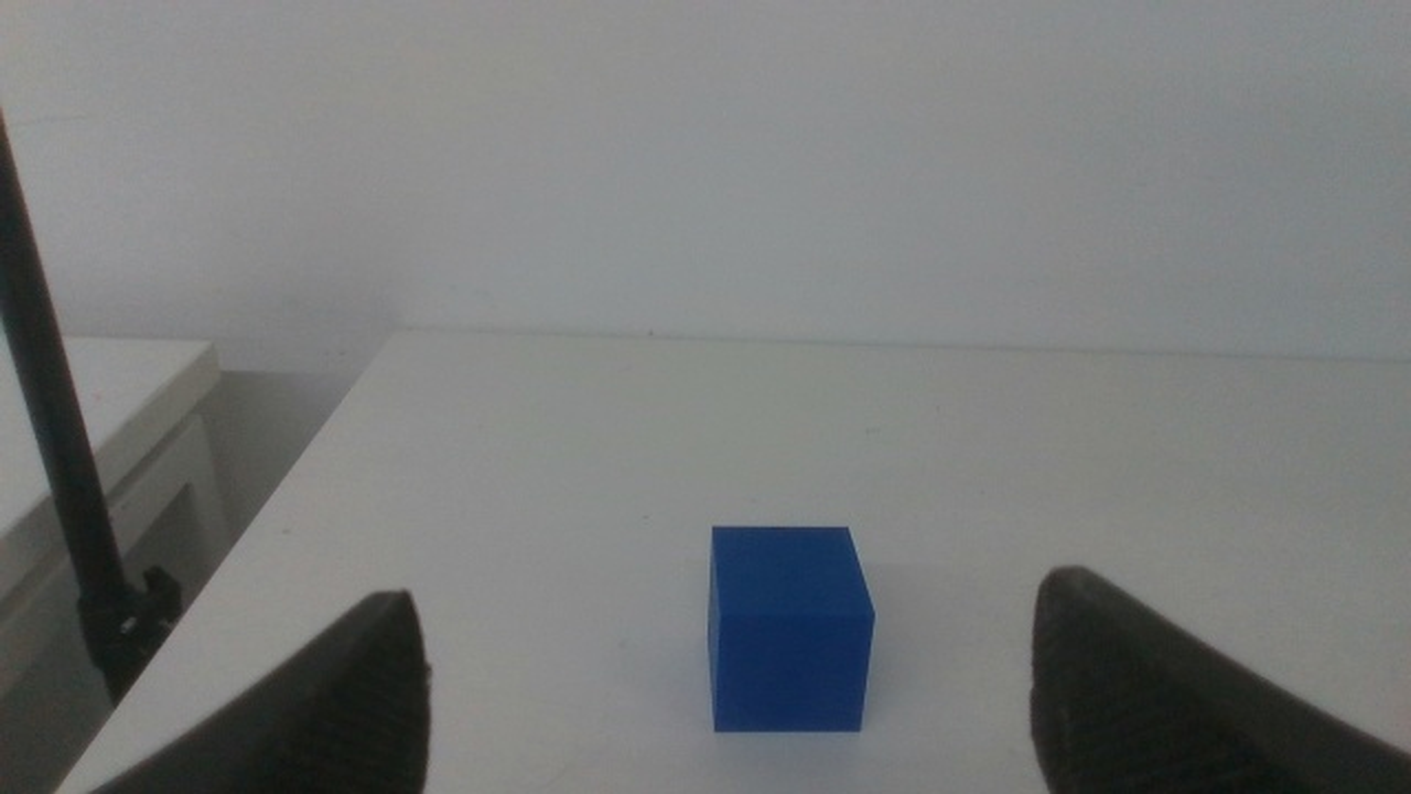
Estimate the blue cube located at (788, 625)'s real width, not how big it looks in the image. Best guess: 2.0 inches.
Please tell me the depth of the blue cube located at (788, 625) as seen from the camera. Depth: 12.6 inches.
